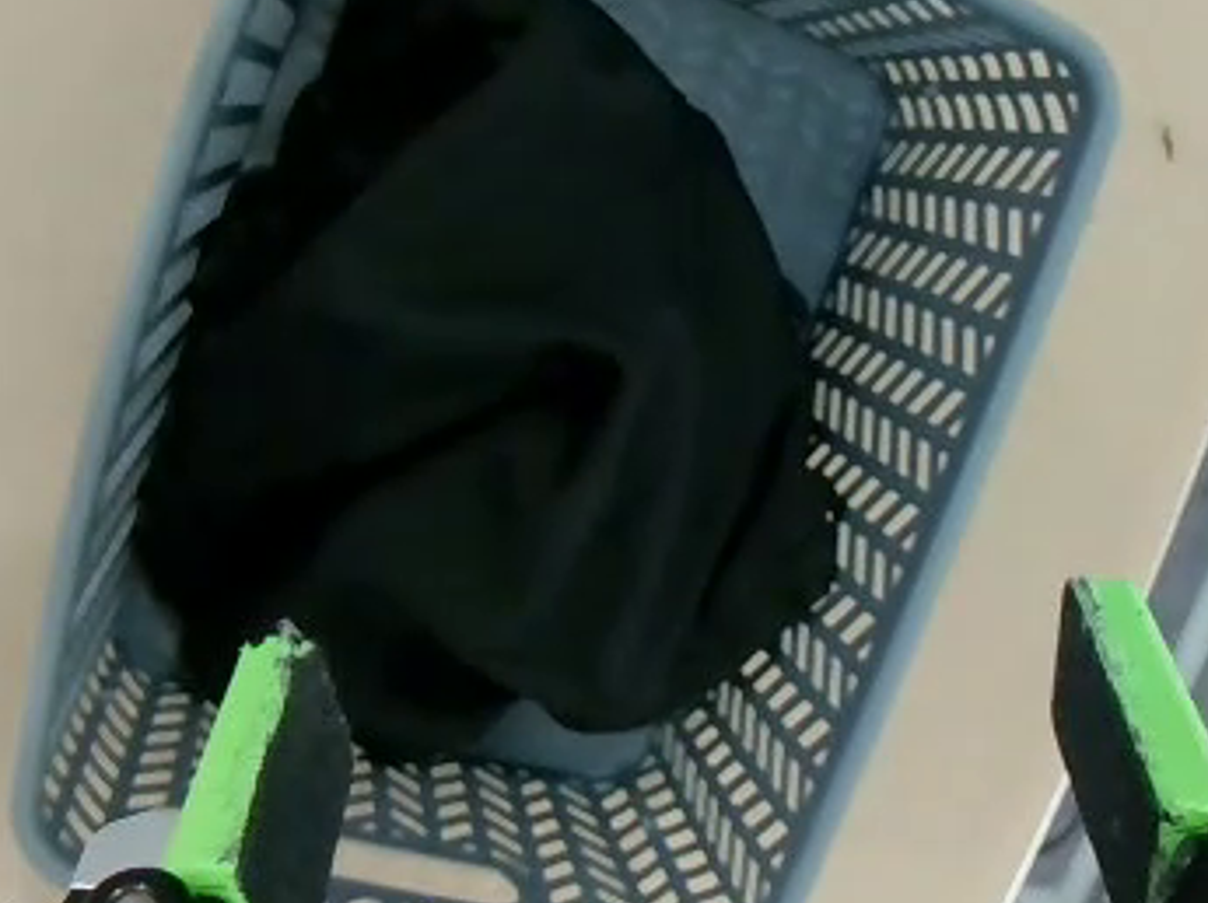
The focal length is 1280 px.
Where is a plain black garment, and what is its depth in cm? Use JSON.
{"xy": [491, 376], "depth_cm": 30.9}
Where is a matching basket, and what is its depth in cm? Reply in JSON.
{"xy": [975, 222], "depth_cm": 37.2}
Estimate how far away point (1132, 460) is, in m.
0.512
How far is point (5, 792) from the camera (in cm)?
38.7
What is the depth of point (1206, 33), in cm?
48.5
